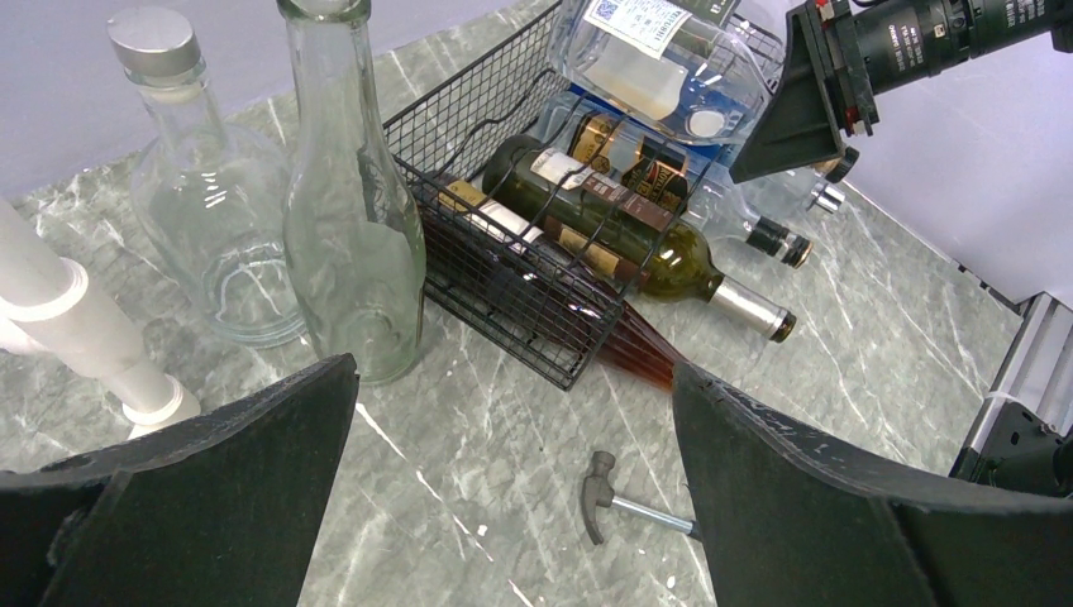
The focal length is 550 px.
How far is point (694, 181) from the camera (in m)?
0.488
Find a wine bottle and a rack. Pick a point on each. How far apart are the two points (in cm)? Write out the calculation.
Wine bottle: pixel (557, 192), depth ≈ 46.2 cm
Rack: pixel (527, 297), depth ≈ 42.4 cm
Offset in the image plane ≈ 9.3 cm
Depth offset = 46.2 − 42.4 = 3.8 cm
Total distance = √(offset in the image plane² + depth offset²) = √(9.3² + 3.8²) = 10.0 cm
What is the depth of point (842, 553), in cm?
6.8
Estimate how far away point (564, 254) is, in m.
0.430
